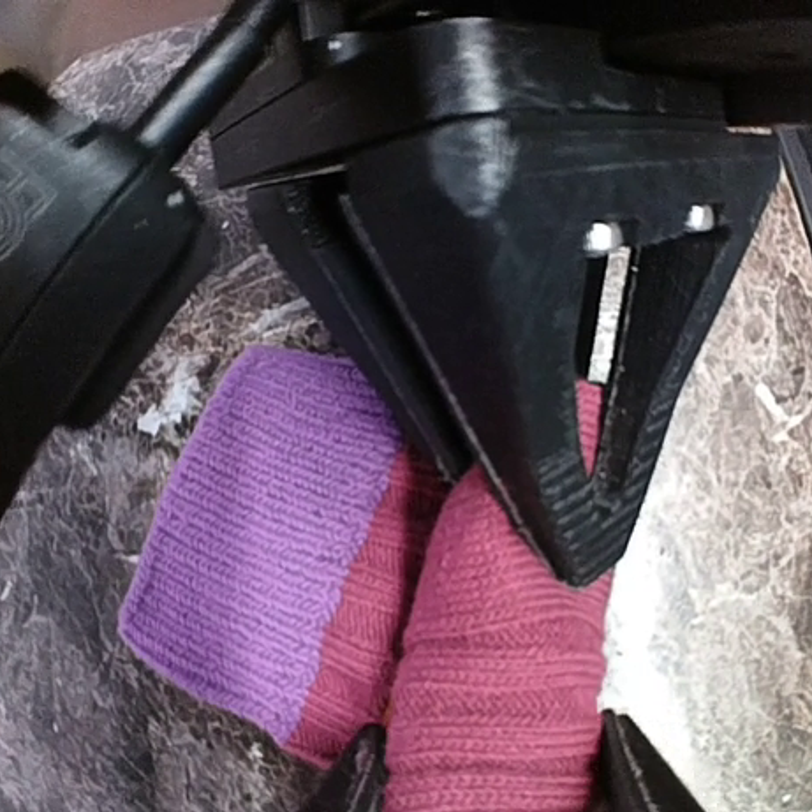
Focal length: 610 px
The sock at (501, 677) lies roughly 0.02 m from the fingertips.
